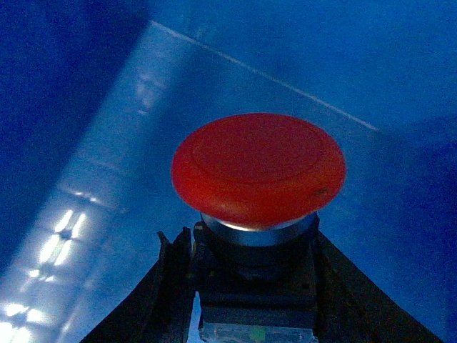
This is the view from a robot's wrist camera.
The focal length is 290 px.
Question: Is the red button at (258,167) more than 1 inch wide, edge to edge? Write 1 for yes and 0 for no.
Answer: 1

